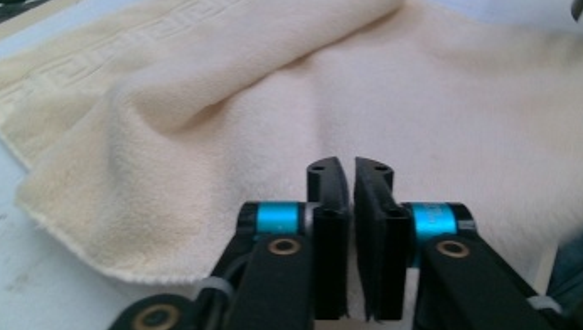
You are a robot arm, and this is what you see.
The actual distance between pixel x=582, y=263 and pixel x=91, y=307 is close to 358 mm.
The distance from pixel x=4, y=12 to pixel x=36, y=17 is 763 mm.
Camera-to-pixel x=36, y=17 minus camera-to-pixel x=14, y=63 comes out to 60 mm.
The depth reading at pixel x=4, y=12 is 983 mm.
